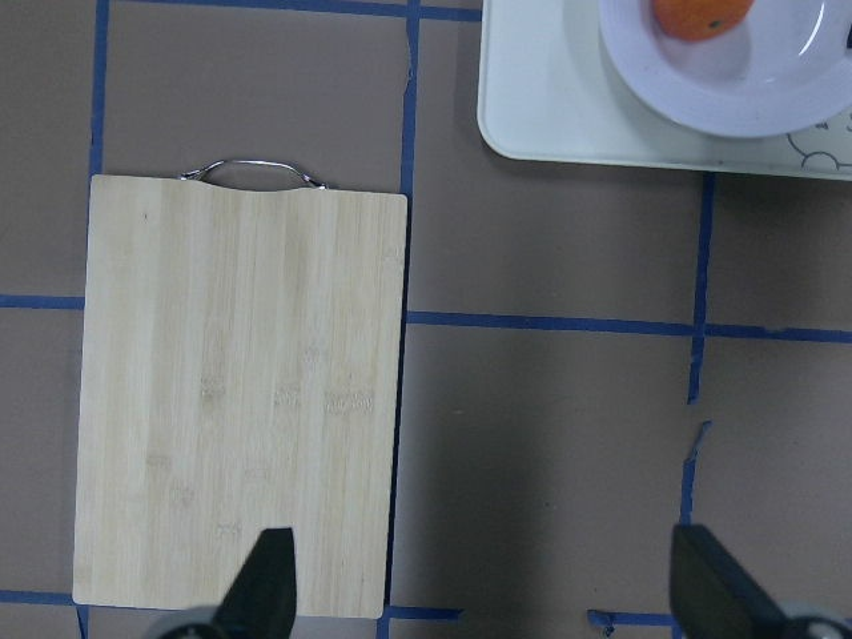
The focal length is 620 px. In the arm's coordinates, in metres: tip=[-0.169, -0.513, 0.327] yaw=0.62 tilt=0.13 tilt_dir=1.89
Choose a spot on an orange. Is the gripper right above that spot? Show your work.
Orange: pixel (690, 20)
Where the gripper would land: (433, 398)
Gap right in the picture: about 0.191 m
Gap up in the picture: about 0.276 m
Picture right, in the arm's axes = (cos(yaw), sin(yaw)) = (cos(0.62), sin(0.62)) = (0.814, 0.581)
Picture up, in the arm's axes = (-sin(yaw), cos(yaw)) = (-0.581, 0.814)
Move = gap right * picture right + gap up * picture up = 0.191 * (0.814, 0.581) + 0.276 * (-0.581, 0.814) = (-0.005, 0.336) m
Target = tip + move = (-0.169, -0.513) + (-0.005, 0.336) = (-0.174, -0.177) m
Distance to move = sqrt((-0.005)^2 + 0.336^2) = 0.336 m
Lined up (within 0.02 m)? 0.336 >= 0.02, so no
